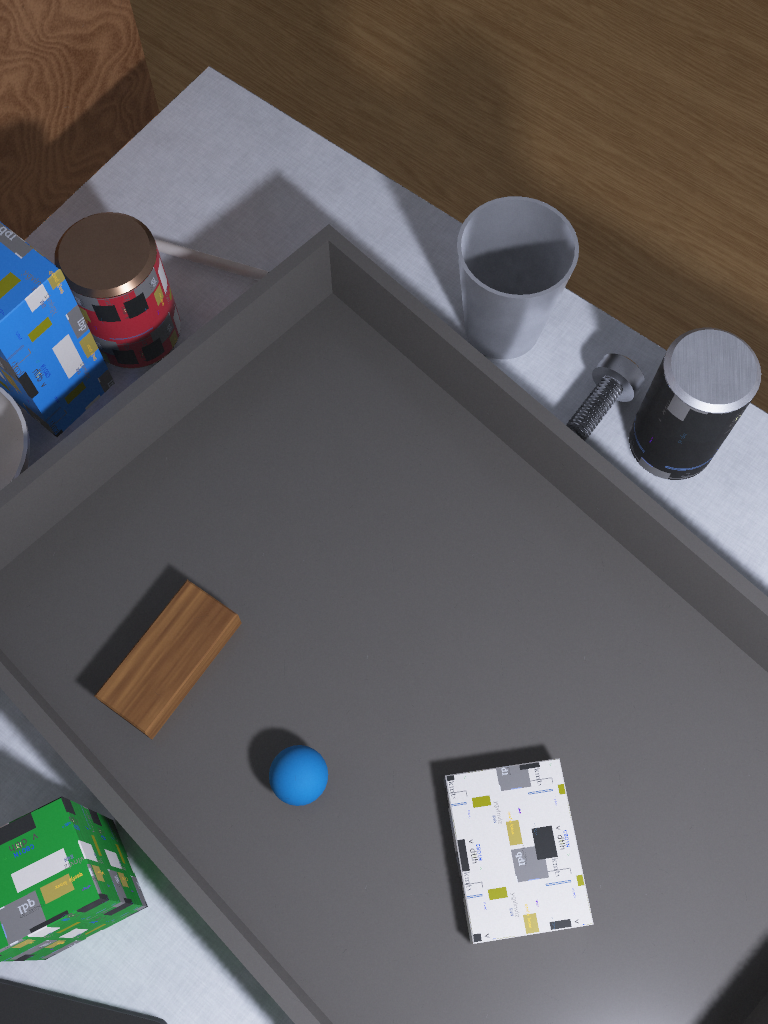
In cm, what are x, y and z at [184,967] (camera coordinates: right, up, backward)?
(-13.0, -29.7, -70.9)

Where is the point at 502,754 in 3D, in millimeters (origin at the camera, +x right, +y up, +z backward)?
(83, -169, -758)

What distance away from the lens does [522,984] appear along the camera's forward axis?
27.68 inches

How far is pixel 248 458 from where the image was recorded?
0.841 m

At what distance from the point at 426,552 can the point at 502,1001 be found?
0.310m

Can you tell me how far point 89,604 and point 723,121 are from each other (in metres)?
1.408

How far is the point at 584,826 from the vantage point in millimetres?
740

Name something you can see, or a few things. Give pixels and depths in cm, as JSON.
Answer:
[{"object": "ball", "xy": [298, 775], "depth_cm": 71.4}, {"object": "block", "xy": [169, 659], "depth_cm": 75.7}]

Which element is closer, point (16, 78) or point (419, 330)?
point (419, 330)

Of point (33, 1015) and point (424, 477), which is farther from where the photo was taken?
point (424, 477)

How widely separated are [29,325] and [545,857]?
0.493 m

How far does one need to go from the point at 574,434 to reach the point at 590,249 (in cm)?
97.4

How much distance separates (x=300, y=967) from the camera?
0.707 metres

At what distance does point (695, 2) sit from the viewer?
6.061ft

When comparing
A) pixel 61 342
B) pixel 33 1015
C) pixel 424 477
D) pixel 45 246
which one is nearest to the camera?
pixel 33 1015

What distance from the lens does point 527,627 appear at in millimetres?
792

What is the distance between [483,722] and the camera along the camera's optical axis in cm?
76.6

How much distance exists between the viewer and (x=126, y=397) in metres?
0.780
